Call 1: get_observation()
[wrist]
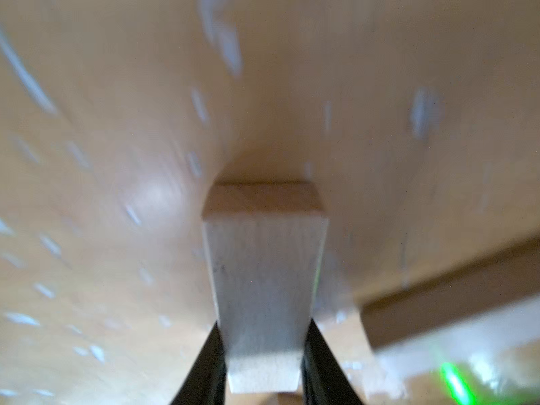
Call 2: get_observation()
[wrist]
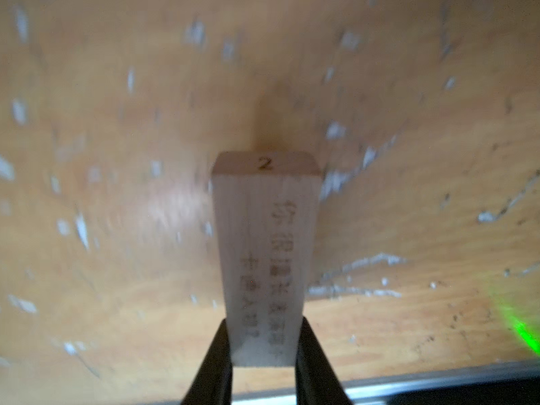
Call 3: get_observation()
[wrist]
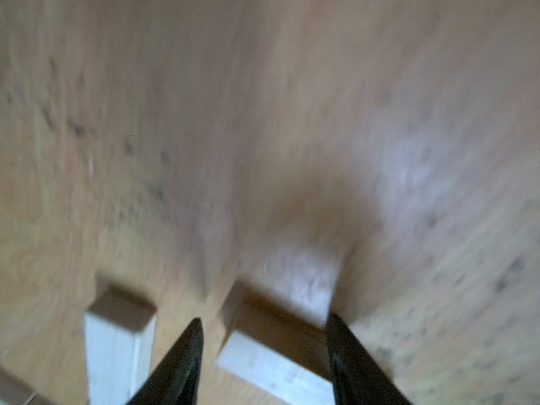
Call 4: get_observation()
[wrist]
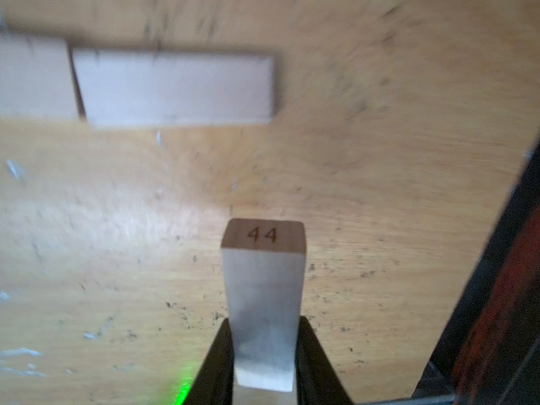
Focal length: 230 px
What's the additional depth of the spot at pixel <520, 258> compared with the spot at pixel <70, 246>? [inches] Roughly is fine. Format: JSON {"result_in": 4}
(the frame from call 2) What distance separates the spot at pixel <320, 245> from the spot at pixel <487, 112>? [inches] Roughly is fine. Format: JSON {"result_in": 3}
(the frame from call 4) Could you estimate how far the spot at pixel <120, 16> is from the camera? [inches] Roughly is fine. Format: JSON {"result_in": 4}
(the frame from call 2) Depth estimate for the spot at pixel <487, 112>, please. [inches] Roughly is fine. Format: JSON {"result_in": 3}
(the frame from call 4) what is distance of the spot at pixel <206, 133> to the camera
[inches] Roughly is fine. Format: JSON {"result_in": 5}
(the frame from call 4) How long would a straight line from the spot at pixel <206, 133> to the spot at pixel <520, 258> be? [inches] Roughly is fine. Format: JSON {"result_in": 12}
